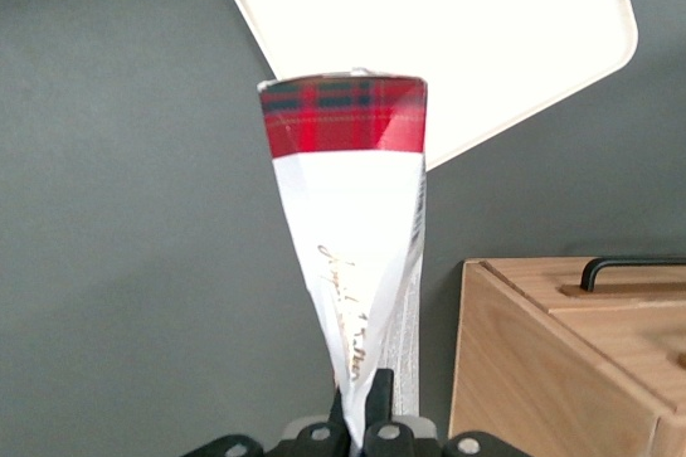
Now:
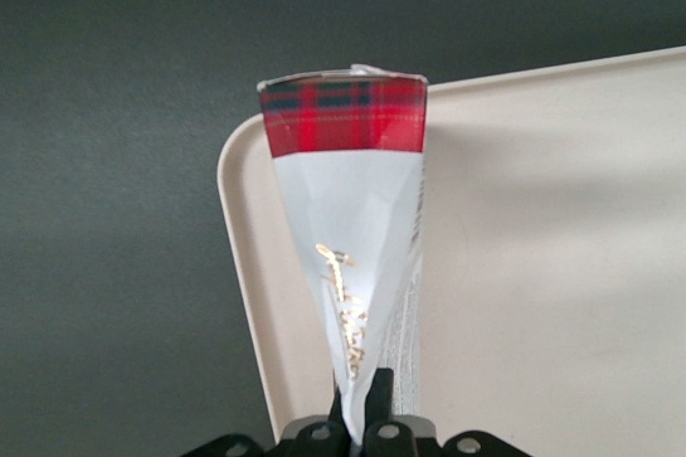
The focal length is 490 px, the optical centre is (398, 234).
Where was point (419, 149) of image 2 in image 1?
moved
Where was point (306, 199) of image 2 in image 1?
moved
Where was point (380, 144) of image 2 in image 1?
moved
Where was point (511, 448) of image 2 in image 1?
on the gripper
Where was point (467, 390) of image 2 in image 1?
hidden
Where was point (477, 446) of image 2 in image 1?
on the gripper
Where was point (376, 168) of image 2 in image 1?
moved
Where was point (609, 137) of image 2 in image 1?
out of view
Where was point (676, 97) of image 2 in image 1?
out of view
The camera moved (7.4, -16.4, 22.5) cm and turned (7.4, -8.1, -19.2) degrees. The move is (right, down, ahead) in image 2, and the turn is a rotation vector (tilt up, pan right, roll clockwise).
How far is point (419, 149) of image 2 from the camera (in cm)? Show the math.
Same point in image 1: it moved, so can't triangulate
Estimated depth ≈ 13.1 cm
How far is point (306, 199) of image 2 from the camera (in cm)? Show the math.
Same point in image 1: it moved, so can't triangulate
Estimated depth ≈ 12.6 cm
